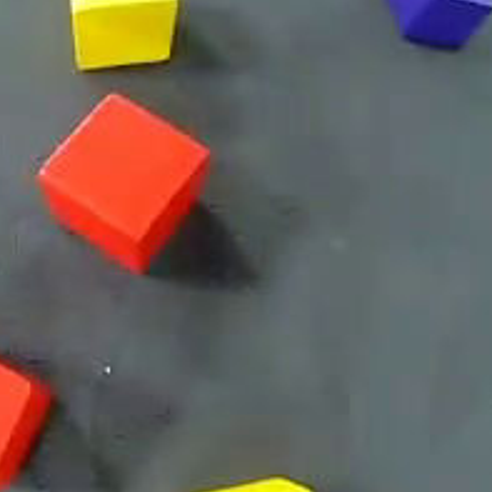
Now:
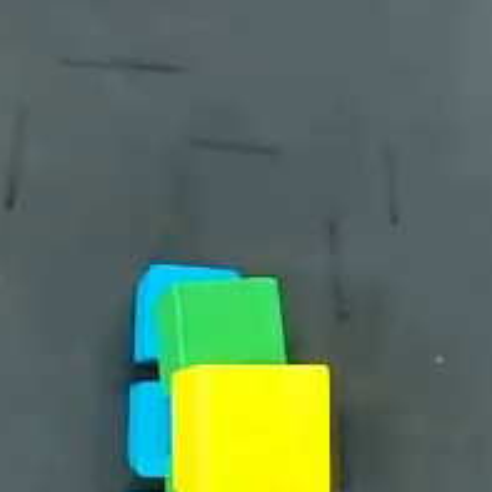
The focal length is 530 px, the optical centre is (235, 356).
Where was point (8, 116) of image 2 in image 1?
out of view
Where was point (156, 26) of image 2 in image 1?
out of view
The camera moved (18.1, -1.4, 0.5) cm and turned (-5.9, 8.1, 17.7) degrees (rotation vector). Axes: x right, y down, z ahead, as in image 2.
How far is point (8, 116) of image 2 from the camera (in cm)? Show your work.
In image 1: out of view, so can't triangulate
Depth by eye ≈ 18.1 cm
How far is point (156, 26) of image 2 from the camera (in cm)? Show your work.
In image 1: out of view, so can't triangulate
Depth by eye ≈ 20.2 cm
